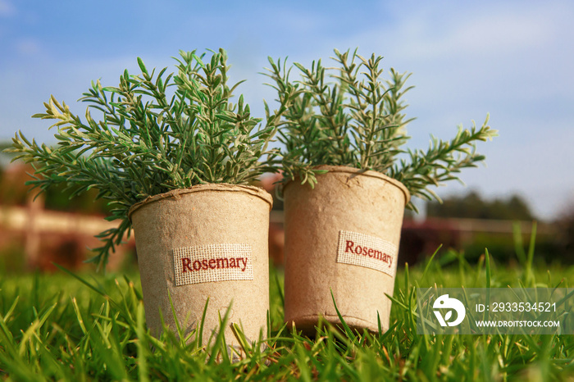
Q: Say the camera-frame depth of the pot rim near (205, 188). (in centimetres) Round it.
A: 37
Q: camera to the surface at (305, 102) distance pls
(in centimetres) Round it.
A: 43
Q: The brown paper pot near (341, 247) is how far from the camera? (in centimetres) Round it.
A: 40
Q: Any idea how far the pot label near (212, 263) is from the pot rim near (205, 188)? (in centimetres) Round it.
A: 4
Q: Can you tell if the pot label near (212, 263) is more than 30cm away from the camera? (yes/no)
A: Yes.
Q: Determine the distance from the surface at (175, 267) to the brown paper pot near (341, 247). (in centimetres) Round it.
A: 11
